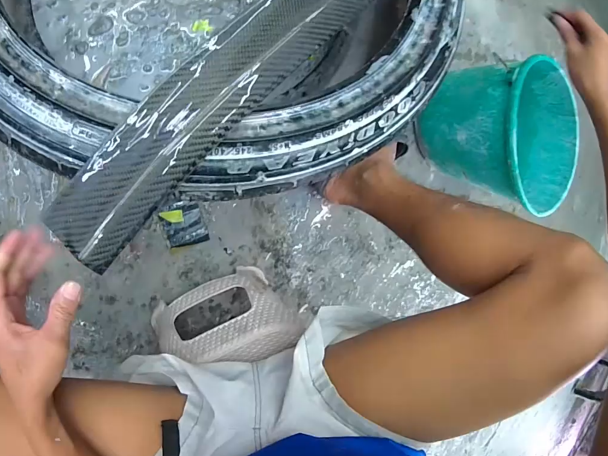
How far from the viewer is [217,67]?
0.29 metres

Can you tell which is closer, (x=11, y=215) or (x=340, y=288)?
(x=11, y=215)

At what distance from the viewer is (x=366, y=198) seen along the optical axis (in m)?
0.55

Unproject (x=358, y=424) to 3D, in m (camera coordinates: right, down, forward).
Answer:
(0.067, 0.218, 0.372)

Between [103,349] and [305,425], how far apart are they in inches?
15.94

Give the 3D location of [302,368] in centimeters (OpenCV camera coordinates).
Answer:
(0.1, 16.0, 40.3)

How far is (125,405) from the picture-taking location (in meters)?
0.33

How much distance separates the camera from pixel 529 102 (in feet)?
2.02

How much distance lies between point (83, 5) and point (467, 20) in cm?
76.8

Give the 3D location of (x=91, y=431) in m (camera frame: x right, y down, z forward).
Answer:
(-0.214, 0.210, 0.292)

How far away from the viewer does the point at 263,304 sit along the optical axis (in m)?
0.52

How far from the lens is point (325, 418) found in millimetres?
367

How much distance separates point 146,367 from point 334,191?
38.5 cm

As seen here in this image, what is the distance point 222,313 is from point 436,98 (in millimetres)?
545

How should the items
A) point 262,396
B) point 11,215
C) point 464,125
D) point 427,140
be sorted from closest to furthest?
1. point 262,396
2. point 11,215
3. point 464,125
4. point 427,140

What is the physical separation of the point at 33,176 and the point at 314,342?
0.48 meters

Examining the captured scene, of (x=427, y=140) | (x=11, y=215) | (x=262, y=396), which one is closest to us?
(x=262, y=396)

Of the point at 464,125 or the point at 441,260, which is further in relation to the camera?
the point at 464,125

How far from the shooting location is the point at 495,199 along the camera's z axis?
0.90 metres

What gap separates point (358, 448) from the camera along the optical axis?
0.33m

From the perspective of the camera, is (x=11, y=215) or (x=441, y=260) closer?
(x=441, y=260)

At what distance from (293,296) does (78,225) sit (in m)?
0.47

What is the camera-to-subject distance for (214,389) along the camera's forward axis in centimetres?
37.5
